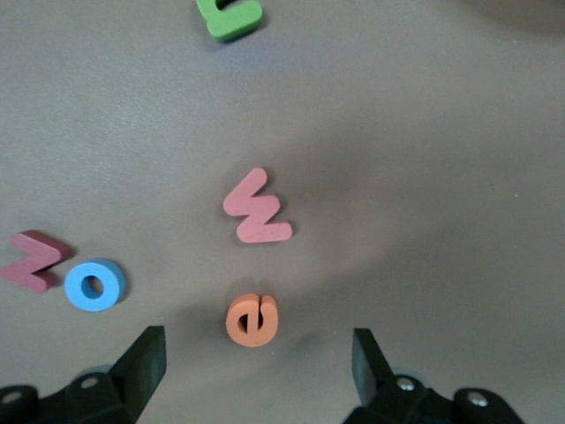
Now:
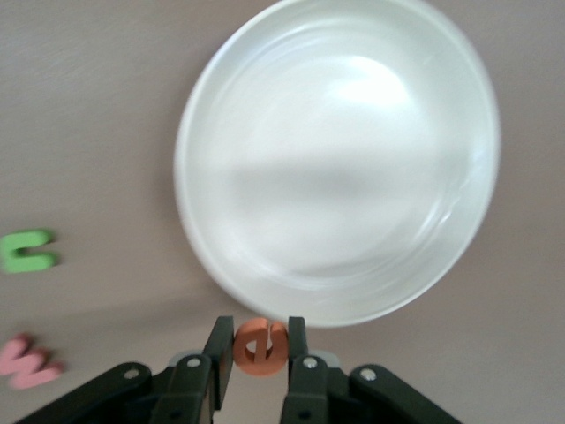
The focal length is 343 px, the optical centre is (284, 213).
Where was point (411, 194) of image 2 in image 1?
out of view
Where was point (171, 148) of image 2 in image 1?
out of view
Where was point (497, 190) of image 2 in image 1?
out of view
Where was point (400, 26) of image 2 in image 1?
out of view
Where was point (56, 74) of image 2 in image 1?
out of view
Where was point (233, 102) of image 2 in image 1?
out of view
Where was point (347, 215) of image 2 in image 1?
out of view
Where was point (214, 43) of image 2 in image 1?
out of view
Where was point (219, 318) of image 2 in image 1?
on the gripper
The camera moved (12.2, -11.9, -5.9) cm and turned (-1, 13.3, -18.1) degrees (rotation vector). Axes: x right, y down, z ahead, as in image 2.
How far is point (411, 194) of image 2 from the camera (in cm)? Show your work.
Same point in image 1: out of view, so can't triangulate
Depth: about 23.4 cm
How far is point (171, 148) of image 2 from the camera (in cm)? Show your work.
Same point in image 1: out of view, so can't triangulate
Depth: about 20.1 cm
